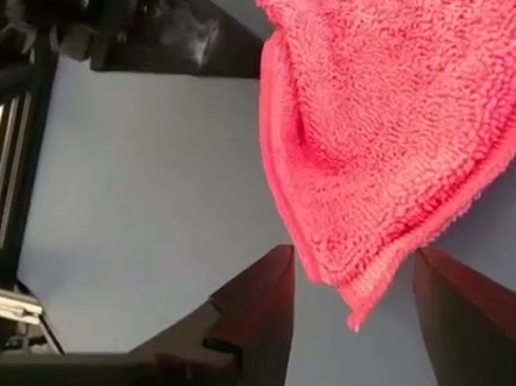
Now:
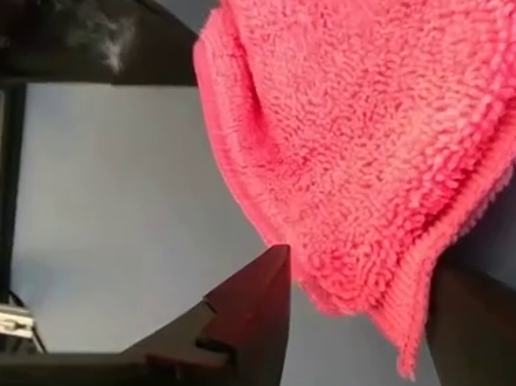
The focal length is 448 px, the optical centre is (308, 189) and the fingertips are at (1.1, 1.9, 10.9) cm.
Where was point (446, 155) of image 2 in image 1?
[429, 185]
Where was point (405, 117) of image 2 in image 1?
[408, 159]
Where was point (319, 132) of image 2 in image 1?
[341, 162]
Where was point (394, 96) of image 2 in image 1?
[402, 146]
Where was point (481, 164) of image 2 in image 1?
[451, 197]
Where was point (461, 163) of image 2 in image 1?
[437, 194]
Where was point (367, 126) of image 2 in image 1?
[378, 163]
